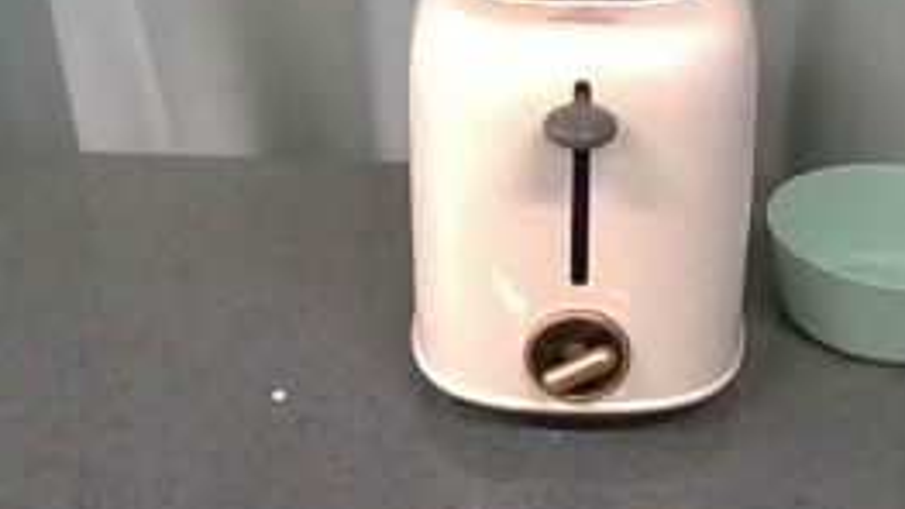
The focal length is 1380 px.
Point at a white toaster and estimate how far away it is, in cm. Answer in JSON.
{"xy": [586, 118], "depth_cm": 44.7}
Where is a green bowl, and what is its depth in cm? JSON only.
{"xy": [899, 256], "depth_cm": 66.2}
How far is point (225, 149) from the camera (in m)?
0.776
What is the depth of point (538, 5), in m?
0.475
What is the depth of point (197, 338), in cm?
60.7
